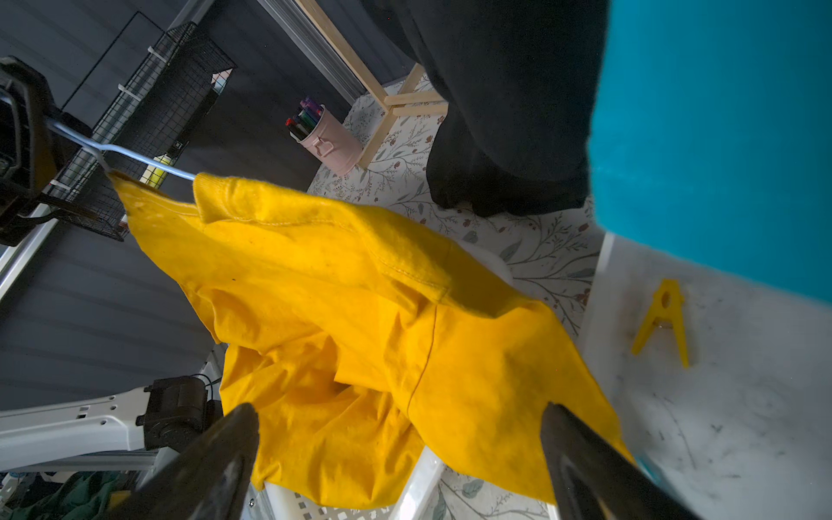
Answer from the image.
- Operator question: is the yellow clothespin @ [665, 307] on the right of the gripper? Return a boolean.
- True
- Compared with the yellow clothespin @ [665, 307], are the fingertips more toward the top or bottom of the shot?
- Bottom
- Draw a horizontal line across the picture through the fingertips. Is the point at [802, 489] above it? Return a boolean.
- False
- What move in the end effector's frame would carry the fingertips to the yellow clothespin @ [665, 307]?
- Right by 19.1 cm / down by 4.0 cm / forward by 11.4 cm
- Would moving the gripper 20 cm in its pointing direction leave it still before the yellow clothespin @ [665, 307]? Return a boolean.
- False
